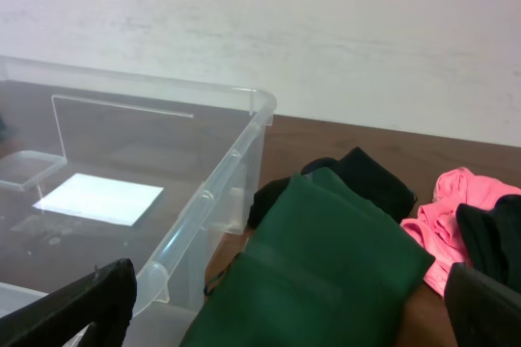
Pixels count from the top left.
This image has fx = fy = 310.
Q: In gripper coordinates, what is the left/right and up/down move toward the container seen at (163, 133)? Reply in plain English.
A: It's 153 mm left and 41 mm down.
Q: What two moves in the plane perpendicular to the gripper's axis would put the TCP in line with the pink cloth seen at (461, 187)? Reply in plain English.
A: Move 203 mm right and 100 mm down.
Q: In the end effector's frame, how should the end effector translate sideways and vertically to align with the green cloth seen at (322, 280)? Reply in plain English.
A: You'd move 23 mm right and 98 mm down.
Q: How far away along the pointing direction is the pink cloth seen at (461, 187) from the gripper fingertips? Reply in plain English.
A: It's 261 mm.
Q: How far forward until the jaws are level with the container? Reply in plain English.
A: Roughly 283 mm.
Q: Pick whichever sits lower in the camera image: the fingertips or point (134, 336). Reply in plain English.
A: In the camera image, point (134, 336) appears lower than the fingertips.
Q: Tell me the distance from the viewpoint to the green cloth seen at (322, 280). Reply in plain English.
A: That's 232 mm.
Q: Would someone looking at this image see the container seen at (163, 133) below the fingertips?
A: No.
